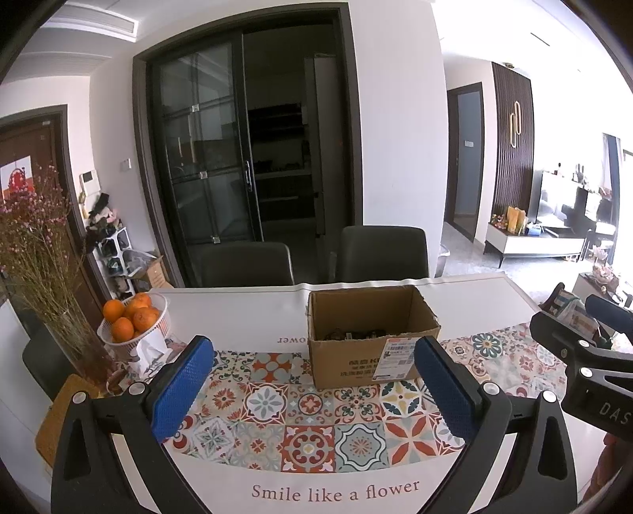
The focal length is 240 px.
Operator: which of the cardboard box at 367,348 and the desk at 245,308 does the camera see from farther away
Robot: The desk.
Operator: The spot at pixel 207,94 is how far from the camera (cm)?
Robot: 123.1 cm.
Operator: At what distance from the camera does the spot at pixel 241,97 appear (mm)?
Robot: 1248 mm.
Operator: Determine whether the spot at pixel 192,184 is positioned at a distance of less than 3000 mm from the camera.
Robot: Yes.
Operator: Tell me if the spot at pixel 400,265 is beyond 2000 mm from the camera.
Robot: No.
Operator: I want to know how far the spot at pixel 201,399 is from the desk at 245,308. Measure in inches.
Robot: 13.0 in.
